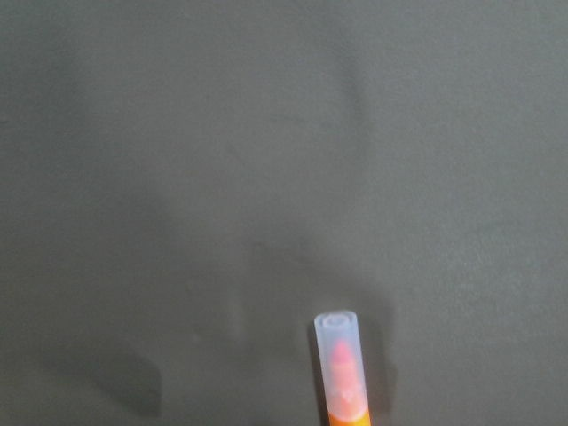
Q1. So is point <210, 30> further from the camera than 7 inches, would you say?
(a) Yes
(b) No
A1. b

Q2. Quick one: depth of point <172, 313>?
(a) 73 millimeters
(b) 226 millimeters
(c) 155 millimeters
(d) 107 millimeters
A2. c

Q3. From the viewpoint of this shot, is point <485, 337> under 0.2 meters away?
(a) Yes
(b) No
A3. a

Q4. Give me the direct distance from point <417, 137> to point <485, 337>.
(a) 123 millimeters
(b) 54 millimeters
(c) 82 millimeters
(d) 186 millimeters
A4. c

